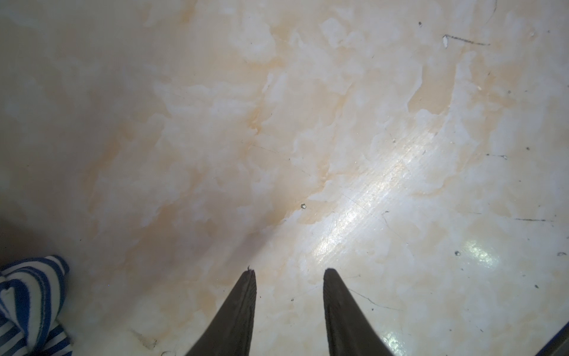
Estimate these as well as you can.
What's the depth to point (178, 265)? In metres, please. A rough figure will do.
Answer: 0.14 m
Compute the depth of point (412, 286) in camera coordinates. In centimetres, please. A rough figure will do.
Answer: 15 cm
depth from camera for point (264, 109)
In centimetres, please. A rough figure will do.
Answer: 13 cm
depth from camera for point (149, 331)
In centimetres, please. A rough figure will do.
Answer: 14 cm
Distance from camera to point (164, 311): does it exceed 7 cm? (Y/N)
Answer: Y
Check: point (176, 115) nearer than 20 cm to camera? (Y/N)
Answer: Y
